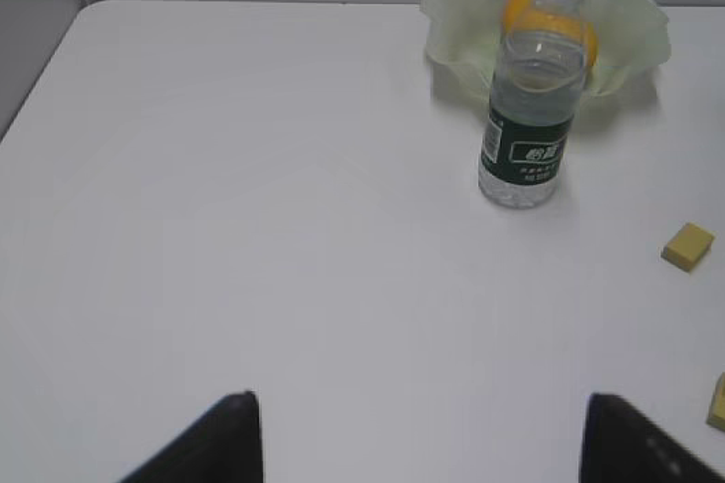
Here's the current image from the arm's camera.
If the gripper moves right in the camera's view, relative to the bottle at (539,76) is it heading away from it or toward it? toward it
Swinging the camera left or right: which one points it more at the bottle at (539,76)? right
